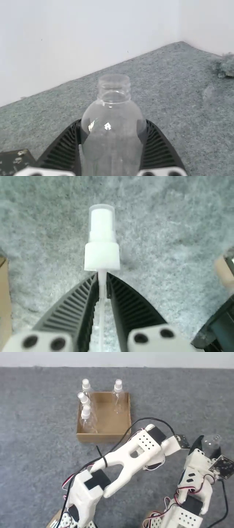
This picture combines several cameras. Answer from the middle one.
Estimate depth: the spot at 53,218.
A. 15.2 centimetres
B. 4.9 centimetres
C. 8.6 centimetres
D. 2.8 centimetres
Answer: A.
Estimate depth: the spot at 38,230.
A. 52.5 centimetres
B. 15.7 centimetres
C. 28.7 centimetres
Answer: B.
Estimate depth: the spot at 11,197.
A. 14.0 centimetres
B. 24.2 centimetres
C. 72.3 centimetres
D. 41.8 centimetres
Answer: A.
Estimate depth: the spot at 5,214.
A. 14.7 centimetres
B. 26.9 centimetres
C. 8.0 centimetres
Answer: A.
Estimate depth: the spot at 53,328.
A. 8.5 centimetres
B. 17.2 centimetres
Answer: A.
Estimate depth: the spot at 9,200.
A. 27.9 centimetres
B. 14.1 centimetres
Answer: B.
